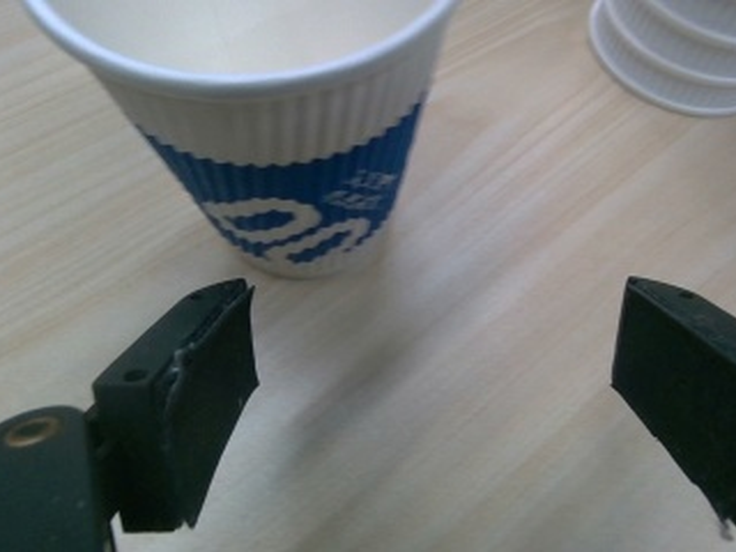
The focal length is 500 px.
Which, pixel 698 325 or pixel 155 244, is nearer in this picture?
pixel 698 325

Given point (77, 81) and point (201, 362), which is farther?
point (77, 81)

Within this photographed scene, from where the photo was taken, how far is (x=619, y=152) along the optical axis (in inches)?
7.16

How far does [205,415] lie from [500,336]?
100 millimetres

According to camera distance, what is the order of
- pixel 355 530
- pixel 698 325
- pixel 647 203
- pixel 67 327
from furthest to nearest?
1. pixel 647 203
2. pixel 67 327
3. pixel 355 530
4. pixel 698 325

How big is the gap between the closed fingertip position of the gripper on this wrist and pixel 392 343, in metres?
0.041

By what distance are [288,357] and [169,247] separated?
0.055 m

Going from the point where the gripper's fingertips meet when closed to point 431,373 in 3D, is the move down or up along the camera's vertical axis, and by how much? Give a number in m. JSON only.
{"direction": "down", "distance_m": 0.022}

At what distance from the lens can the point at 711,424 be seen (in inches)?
2.55

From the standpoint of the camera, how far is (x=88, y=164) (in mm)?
176

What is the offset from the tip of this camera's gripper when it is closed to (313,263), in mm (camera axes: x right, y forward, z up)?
(-29, 33, 11)

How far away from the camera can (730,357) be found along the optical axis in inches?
2.50

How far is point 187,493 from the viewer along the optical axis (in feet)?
0.235

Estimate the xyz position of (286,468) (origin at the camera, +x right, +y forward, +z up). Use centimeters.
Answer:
(-2.2, 13.7, -5.2)

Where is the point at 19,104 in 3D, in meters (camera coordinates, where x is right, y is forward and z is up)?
(-0.127, 0.186, 0.063)

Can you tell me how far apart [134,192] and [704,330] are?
167 millimetres

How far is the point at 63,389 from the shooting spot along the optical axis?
0.145 meters

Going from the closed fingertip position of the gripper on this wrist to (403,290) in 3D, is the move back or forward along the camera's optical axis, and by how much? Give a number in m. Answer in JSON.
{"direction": "forward", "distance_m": 0.045}

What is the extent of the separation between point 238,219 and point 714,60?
0.561 ft

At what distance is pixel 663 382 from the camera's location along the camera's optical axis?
0.073 metres

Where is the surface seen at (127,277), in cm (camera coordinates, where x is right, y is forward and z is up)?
(-7.5, 15.9, 0.0)

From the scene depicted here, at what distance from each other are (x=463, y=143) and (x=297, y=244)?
84mm

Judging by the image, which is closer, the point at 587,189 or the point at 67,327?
the point at 67,327

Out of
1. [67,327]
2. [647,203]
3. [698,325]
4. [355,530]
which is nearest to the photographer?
[698,325]

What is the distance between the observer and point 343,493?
134mm

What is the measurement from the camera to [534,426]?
14.2 cm

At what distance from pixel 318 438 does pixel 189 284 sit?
6.3 cm
